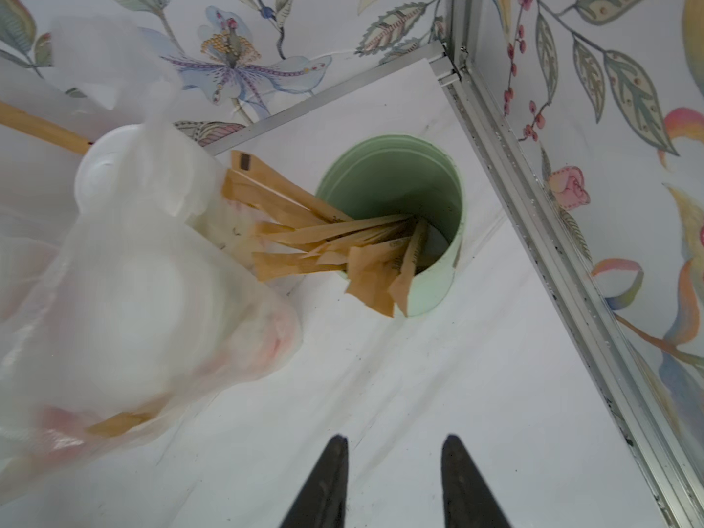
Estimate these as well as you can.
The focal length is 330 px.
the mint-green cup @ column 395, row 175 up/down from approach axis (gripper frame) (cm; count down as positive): -3.1
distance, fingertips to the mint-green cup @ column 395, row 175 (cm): 22.2
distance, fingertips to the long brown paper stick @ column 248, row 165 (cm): 15.9
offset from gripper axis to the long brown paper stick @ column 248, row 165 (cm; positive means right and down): -8.2, -5.5
